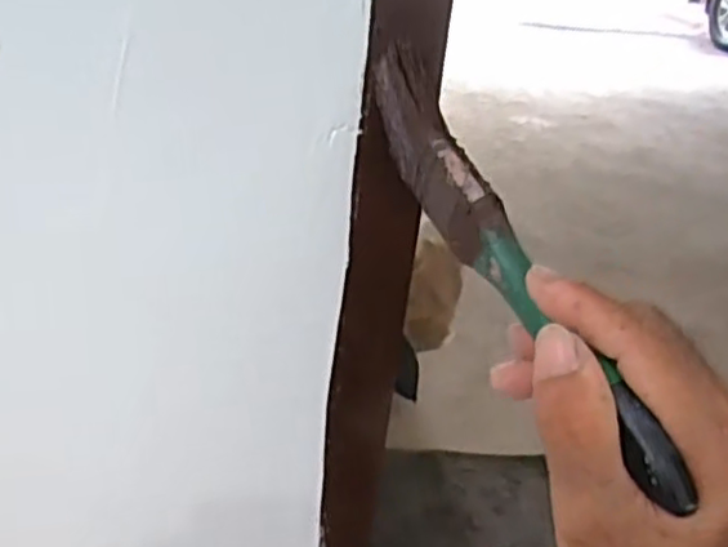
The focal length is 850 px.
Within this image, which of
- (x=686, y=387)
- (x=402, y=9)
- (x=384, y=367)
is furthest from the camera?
(x=384, y=367)

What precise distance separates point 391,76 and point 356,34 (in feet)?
0.07

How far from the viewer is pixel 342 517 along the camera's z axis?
44.5cm

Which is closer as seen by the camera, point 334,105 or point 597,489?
point 597,489

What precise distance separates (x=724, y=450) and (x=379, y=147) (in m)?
0.18

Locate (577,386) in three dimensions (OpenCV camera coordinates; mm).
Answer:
(66, 35, 260)

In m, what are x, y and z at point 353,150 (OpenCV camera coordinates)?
(-0.004, -0.051, 0.352)

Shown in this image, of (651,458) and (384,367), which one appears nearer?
(651,458)

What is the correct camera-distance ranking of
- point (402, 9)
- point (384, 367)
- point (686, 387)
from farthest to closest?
1. point (384, 367)
2. point (402, 9)
3. point (686, 387)

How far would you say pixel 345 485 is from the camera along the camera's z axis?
17.13 inches

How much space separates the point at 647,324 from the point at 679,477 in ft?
0.16

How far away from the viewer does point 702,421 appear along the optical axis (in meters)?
0.25

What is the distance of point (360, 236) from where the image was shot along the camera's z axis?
1.219 ft

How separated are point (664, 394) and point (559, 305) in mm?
42

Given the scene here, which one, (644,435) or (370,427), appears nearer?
(644,435)

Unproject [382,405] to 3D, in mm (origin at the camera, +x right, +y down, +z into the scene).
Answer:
(9, 65, 420)

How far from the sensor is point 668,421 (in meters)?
0.26

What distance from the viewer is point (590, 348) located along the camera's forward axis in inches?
10.65

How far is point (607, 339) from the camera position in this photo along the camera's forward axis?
0.876 ft

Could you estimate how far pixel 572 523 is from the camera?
26.4cm

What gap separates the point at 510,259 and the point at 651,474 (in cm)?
8.7

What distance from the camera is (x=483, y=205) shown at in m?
0.30

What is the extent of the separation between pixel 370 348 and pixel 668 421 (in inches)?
6.78
